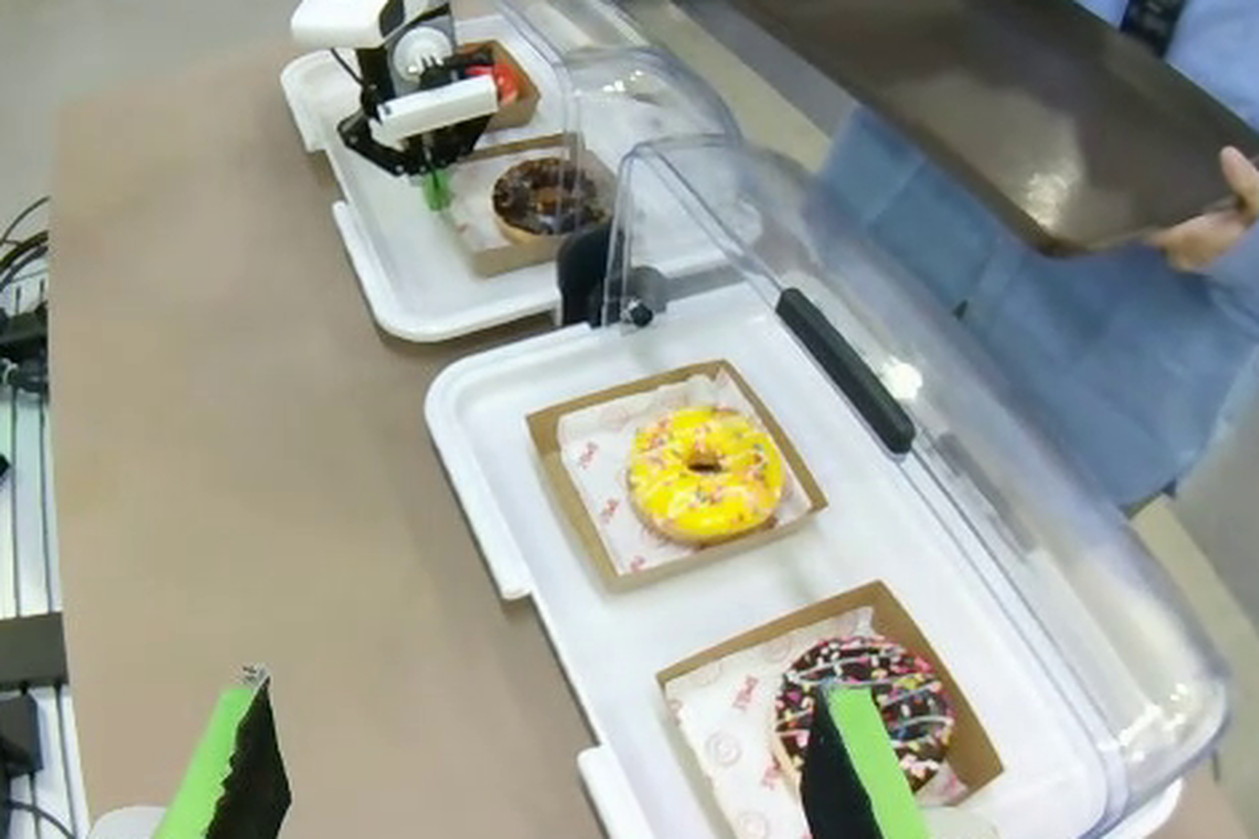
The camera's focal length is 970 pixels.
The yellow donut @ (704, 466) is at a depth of 56.0cm.
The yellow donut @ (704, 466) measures 9.0cm across.
